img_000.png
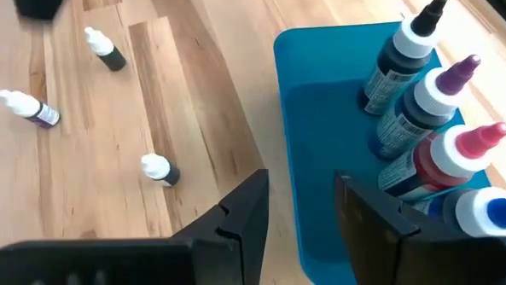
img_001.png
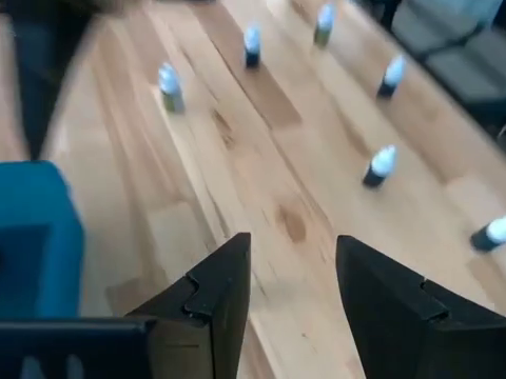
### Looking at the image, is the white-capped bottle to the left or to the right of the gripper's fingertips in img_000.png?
left

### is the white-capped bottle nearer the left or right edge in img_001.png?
right

